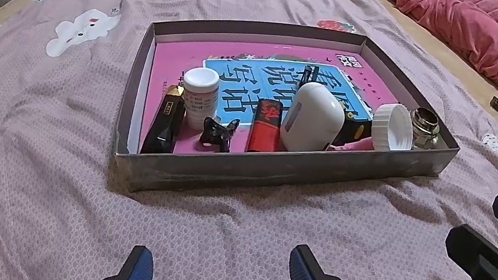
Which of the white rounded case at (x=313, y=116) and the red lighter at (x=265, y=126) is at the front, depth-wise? The white rounded case
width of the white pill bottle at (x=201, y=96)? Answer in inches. About 1.0 inches
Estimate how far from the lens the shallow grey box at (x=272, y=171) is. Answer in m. About 0.192 metres
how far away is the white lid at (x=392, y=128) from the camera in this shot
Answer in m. About 0.193 metres
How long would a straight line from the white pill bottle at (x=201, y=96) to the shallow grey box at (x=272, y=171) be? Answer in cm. About 7.4 centimetres
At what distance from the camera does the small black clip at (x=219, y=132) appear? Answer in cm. About 20.8 centimetres
